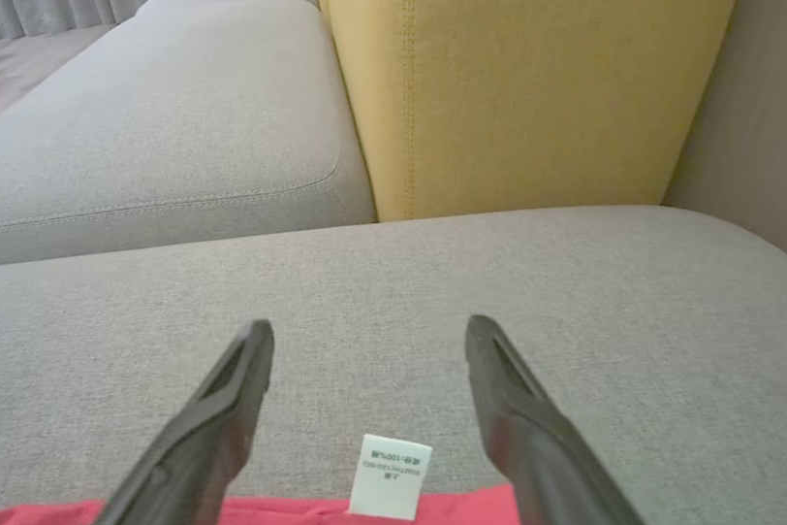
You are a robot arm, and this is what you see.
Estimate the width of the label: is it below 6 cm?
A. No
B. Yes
B.
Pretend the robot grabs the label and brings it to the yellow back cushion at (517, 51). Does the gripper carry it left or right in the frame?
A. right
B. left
A.
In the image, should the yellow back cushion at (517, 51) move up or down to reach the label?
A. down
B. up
A.
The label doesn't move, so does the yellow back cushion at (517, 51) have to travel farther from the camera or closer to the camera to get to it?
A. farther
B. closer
B.
